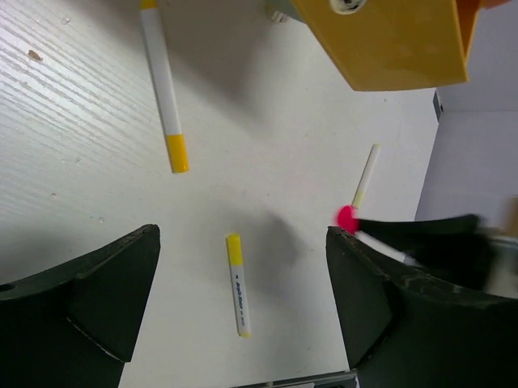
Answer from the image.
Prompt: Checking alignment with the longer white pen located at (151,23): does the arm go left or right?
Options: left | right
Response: left

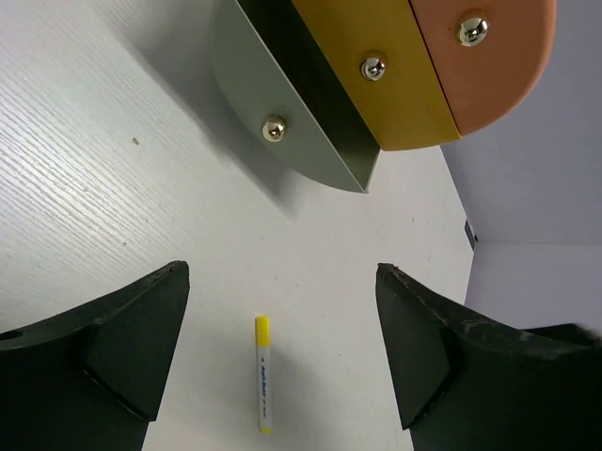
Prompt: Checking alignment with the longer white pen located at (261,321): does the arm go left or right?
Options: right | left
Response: left

